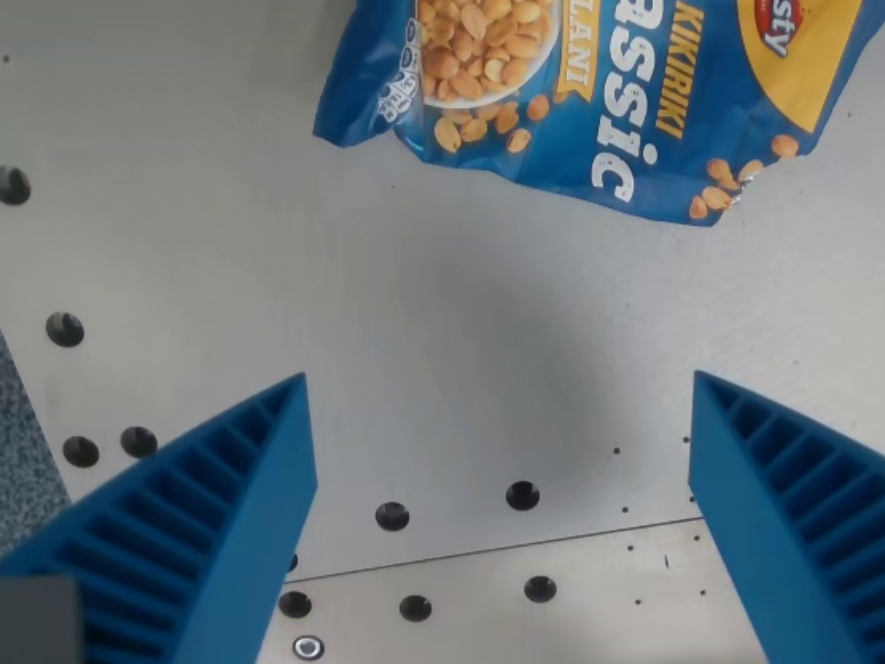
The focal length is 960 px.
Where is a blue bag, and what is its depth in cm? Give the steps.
Position in the image: (597, 82)
Endpoints: (317, 110), (831, 110)
Apparent size = 831 - 317 = 514 px
Real size ≈ 20.9 cm
Depth = focal length * real size / apparent size = 960 * 20.9 / 514 = 39.0 cm
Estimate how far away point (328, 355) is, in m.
0.47
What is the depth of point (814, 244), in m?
0.46
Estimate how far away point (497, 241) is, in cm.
45.2
